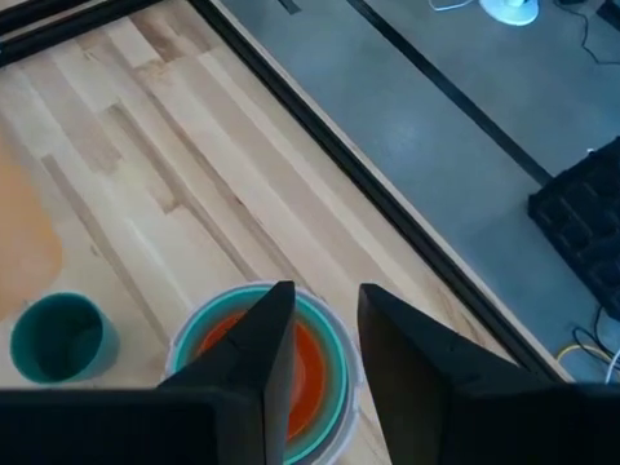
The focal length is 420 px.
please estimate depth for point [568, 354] 138.5 cm
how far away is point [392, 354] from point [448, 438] 2.2 cm
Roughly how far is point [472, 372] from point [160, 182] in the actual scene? 52.4 cm
